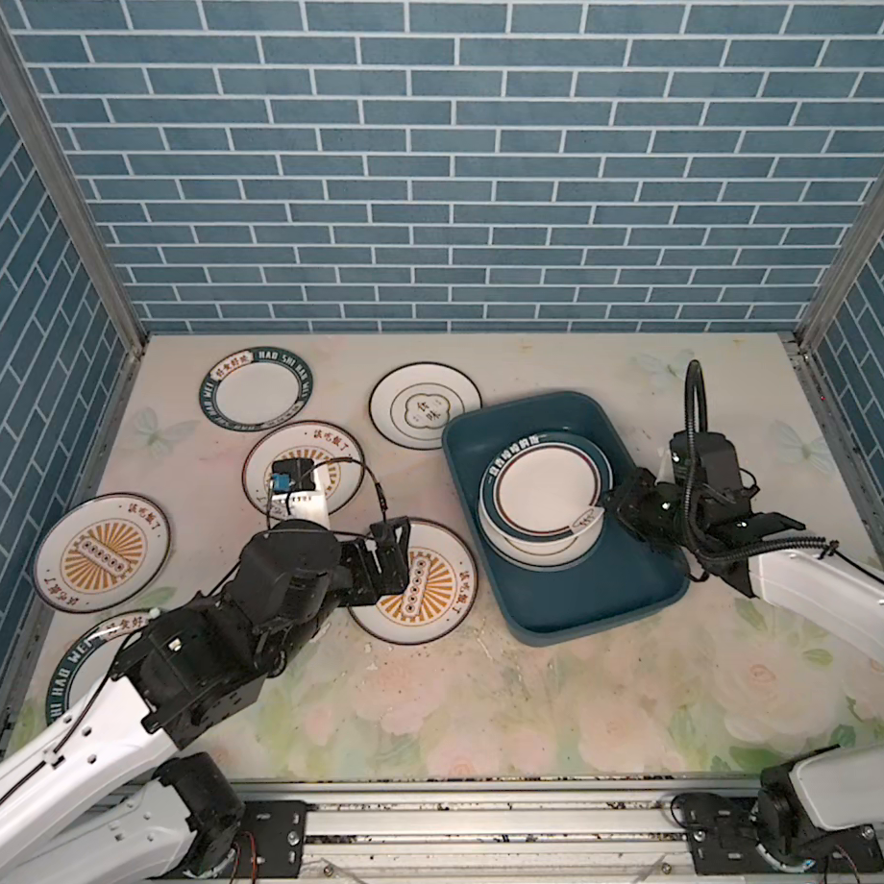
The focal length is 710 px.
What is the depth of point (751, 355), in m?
1.234
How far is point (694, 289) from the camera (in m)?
1.206
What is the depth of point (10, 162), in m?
0.943
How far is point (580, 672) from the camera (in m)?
0.873
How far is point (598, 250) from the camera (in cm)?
115.9
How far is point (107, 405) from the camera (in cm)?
120.9
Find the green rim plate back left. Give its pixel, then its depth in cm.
(252, 388), 116.7 cm
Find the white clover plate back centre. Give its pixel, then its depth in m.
(410, 405), 1.142 m
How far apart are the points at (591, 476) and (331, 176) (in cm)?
57.7
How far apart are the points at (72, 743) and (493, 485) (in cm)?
62.8
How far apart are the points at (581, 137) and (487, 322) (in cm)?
37.5
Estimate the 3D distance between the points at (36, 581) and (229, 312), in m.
0.534
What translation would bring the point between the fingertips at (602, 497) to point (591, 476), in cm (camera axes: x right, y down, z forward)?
-0.7, -2.3, 4.1
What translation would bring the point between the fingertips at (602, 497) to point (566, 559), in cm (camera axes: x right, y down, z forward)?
-4.4, 8.6, 2.0
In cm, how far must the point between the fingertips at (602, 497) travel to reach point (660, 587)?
14.3
